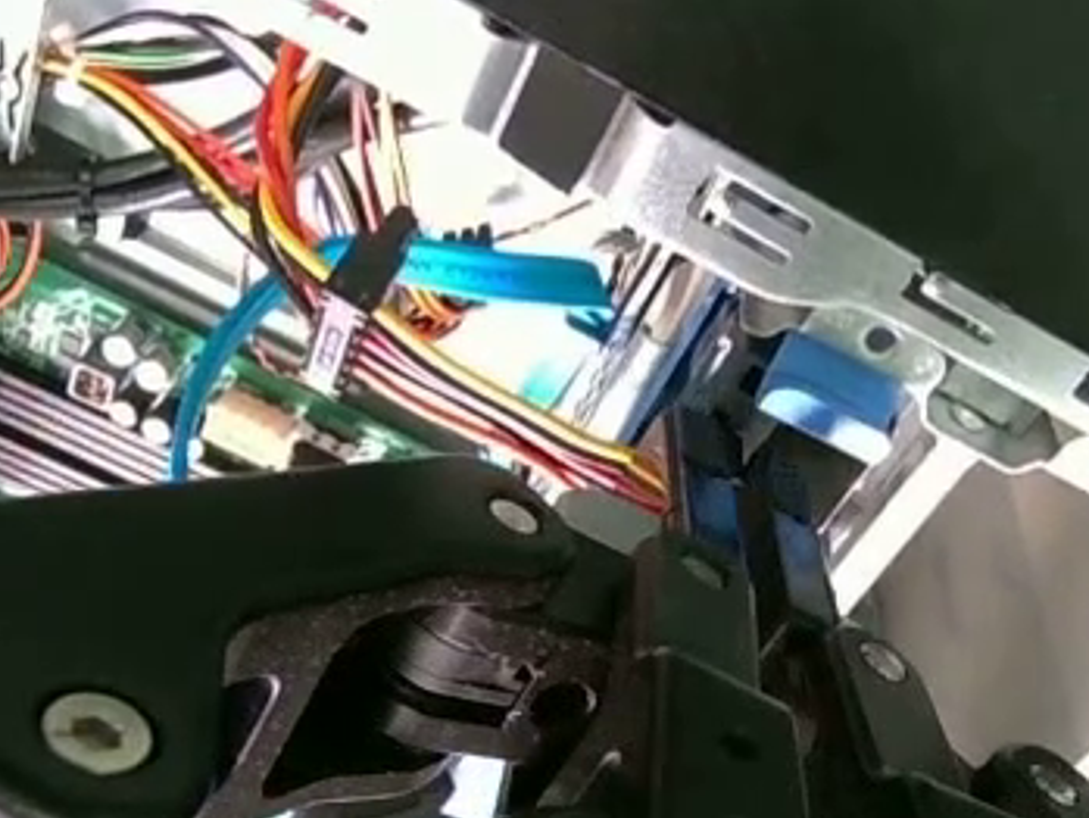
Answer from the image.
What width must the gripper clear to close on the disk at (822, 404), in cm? 1.0cm.
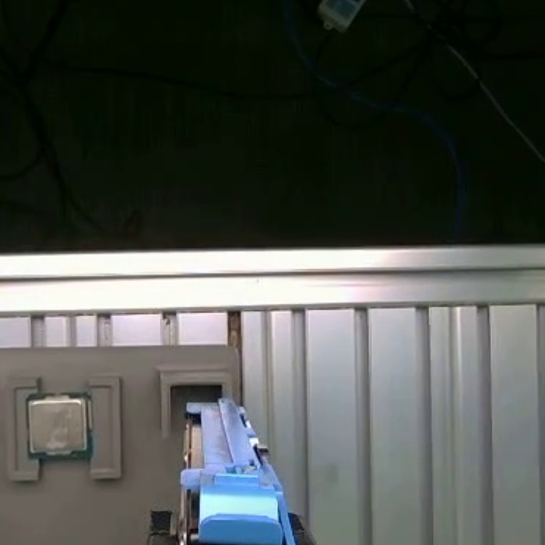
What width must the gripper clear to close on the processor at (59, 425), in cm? 3.6cm.
